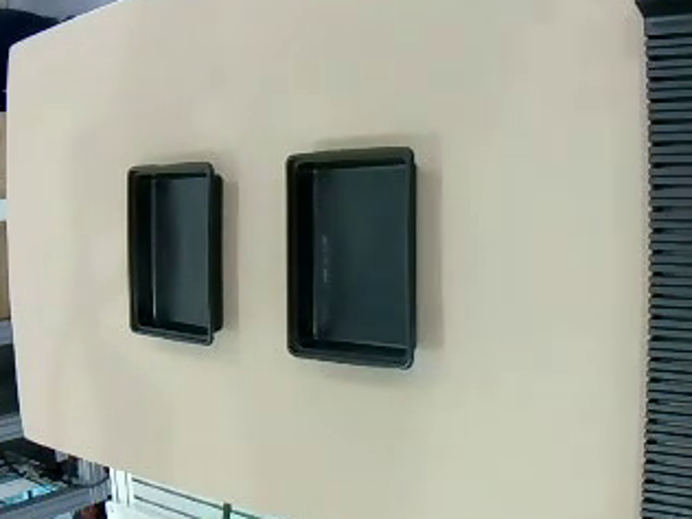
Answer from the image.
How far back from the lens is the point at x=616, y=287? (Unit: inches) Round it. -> Roughly 23 in.
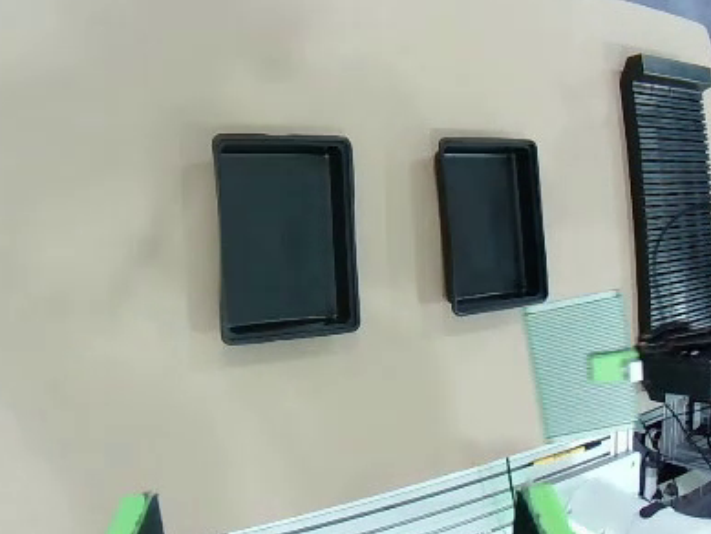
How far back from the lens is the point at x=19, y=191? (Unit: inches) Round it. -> Roughly 21 in.
